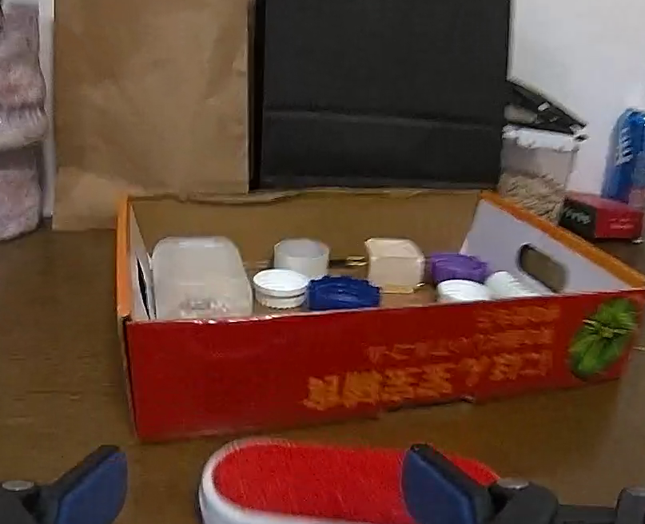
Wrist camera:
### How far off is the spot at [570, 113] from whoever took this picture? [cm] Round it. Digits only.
66

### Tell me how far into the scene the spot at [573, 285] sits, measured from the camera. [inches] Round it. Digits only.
17

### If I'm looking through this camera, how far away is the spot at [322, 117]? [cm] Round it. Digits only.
56

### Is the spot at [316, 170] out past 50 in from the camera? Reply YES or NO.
NO

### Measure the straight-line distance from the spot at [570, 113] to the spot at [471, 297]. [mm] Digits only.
352

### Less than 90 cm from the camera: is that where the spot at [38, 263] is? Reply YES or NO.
YES

